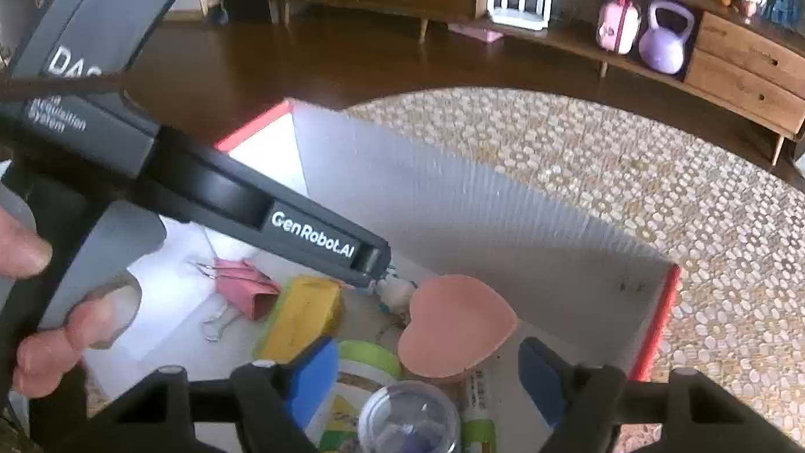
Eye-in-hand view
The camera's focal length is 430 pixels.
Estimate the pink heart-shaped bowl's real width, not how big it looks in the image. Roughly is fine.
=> roughly 7 cm
